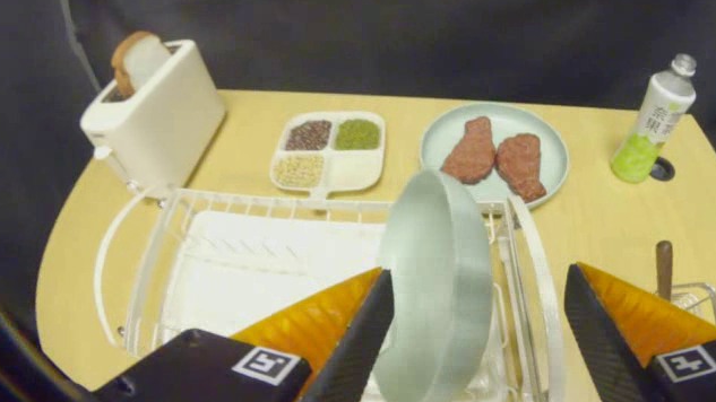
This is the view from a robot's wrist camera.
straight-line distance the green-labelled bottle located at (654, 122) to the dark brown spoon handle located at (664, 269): 9 in.
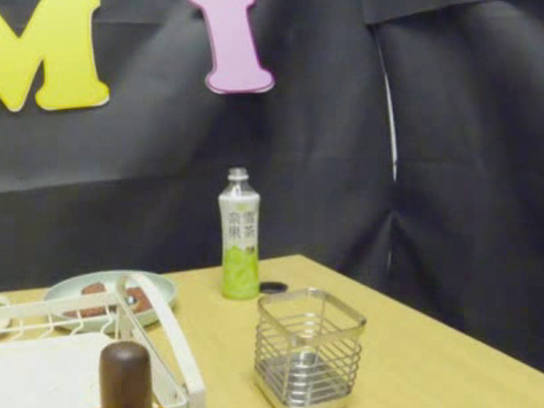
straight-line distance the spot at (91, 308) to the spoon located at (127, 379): 17 in.
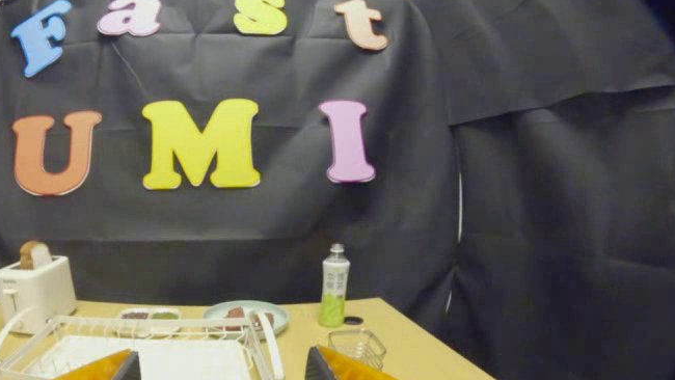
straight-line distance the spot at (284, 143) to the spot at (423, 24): 35 in.
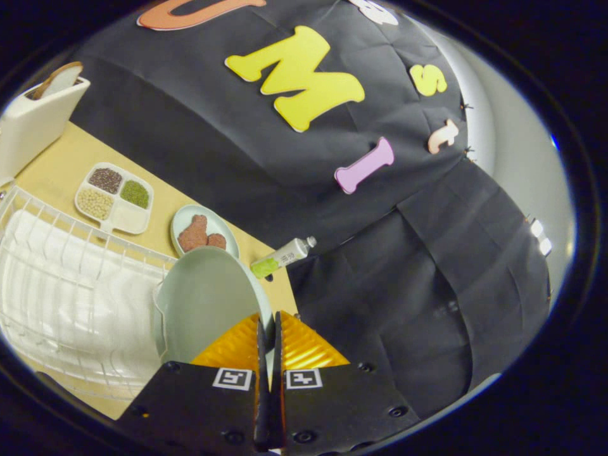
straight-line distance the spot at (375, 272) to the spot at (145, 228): 37 in.
